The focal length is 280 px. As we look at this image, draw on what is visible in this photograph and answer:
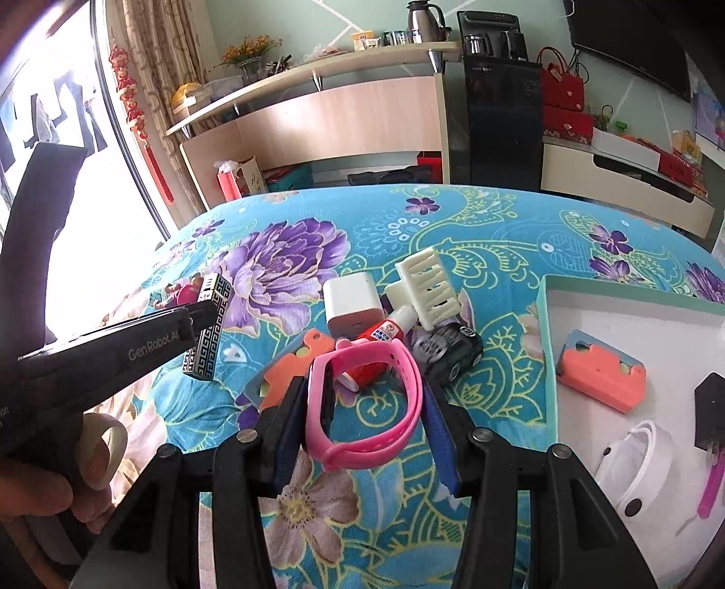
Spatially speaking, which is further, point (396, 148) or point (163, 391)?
point (396, 148)

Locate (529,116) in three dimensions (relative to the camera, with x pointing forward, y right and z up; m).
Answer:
(0.758, 0.683, 0.791)

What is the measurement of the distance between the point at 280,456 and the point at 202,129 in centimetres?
179.9

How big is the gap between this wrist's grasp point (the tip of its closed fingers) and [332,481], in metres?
0.06

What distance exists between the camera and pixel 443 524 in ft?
0.35

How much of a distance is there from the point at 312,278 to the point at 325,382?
172 millimetres

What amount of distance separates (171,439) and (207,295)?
0.396 feet

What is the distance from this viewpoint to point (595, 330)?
16.3 cm

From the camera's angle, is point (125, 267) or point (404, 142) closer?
point (404, 142)

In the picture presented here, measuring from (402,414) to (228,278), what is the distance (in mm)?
251

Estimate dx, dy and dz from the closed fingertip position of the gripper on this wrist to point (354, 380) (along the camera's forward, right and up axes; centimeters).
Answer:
(4.0, -0.6, -0.6)

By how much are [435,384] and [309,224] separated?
0.30 meters

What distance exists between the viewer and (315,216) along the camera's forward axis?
0.36 metres

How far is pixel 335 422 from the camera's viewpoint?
165mm

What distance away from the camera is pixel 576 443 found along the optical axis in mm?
115

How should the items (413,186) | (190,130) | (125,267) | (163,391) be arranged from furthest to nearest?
(125,267), (190,130), (413,186), (163,391)

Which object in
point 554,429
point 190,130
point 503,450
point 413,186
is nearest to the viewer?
point 503,450

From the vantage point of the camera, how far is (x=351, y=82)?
3.791ft

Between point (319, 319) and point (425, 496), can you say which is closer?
point (425, 496)

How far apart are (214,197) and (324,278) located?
141.1 cm

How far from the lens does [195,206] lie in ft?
4.26

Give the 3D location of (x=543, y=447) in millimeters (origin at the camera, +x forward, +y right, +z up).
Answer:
(123, 107, -80)

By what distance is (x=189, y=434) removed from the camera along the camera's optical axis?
0.17m

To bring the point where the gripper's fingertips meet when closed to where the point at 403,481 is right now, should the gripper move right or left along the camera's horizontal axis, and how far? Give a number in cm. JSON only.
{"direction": "right", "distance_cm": 2.2}

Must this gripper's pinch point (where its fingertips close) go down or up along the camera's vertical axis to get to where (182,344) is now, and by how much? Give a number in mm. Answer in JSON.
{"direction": "up", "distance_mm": 23}

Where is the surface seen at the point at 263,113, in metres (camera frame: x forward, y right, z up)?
(1.232, -0.566, 1.141)

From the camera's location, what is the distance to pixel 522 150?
2.908 feet
